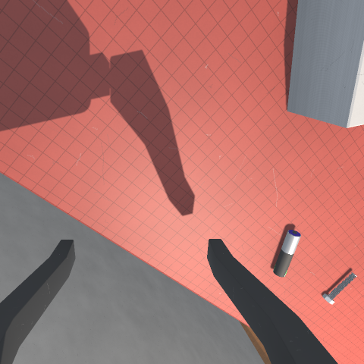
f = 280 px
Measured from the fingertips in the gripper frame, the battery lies 12.6 centimetres right, 3.0 centimetres down and 3.8 centimetres forward.
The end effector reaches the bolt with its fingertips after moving 20.0 centimetres right, 9.0 centimetres down and 6.2 centimetres forward.
